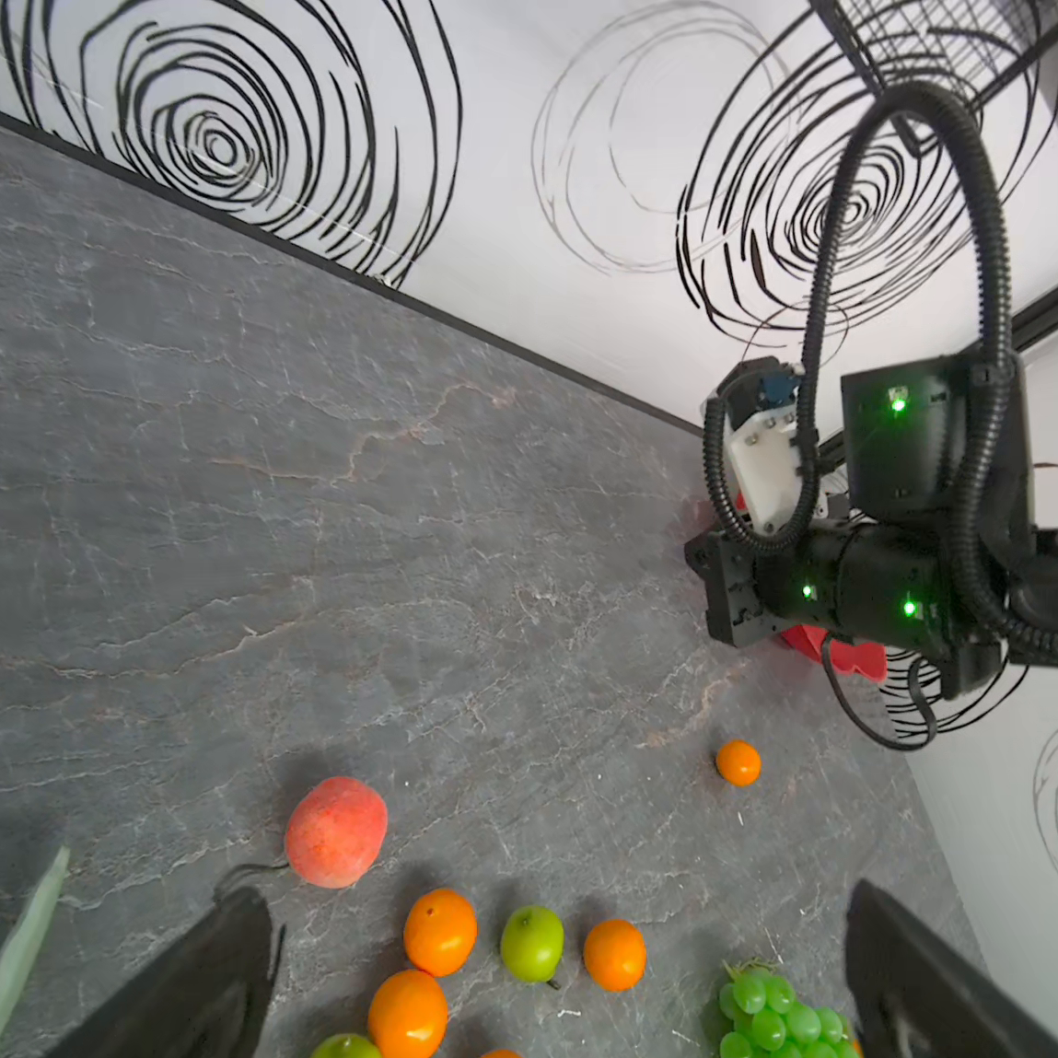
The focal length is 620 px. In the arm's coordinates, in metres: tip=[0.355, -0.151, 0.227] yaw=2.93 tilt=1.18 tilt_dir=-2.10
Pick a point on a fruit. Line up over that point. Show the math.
Fruit: pixel (337, 826)
Going straight down, the gripper lands at: (205, 984)
Gap right in the picture ≈ 0.027 m
Gap up in the picture ≈ 0.051 m
Picture right, in the arm's axes = (cos(yaw), sin(yaw)) = (cos(2.93), sin(2.93)) = (-0.978, 0.210)
Picture up, in the arm's axes = (-sin(yaw), cos(yaw)) = (-0.210, -0.978)
Move = gap right × picture right + gap up × picture up = 0.027 × (-0.978, 0.210) + 0.051 × (-0.210, -0.978) = (-0.037, -0.044) m
New position = tip + move = (0.355, -0.151) + (-0.037, -0.044) = (0.318, -0.195) m
Length of the move = √((-0.037)² + (-0.044)²) = 0.057 m
Lined up already (within 0.02 m)? 0.057 ≥ 0.02, so no
